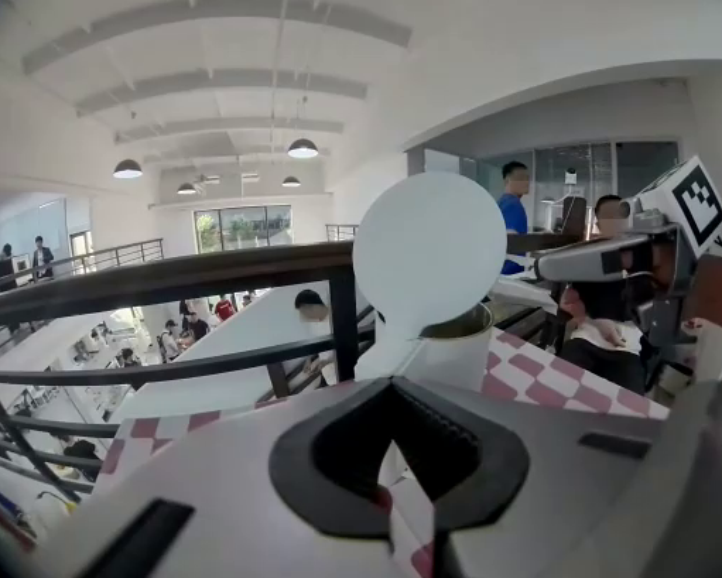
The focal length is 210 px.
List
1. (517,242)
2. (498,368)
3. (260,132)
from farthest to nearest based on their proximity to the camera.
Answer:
1. (260,132)
2. (517,242)
3. (498,368)

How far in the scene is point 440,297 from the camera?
153 mm

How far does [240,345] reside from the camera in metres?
1.834

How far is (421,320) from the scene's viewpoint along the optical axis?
0.523ft

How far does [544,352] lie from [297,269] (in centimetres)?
65.3

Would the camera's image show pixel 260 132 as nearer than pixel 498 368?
No

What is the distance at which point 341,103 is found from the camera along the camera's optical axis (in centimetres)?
337.0

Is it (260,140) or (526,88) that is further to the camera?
(260,140)

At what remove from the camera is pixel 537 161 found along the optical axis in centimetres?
244.4

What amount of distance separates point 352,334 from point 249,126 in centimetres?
536.8

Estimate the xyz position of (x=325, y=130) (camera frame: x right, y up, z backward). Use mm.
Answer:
(-907, 3646, -4185)

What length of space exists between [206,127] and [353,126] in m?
3.242

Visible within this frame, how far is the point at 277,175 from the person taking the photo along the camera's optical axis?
507.8 centimetres

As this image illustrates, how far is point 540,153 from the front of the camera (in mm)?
2334

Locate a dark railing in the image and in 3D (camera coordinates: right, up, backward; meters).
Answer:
(211,279), at (-0.282, 0.014, -0.364)

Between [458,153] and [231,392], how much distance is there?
196.82 inches

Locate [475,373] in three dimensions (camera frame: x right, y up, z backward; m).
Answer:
(0.114, -0.089, -0.193)

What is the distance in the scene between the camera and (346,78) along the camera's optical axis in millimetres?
2783
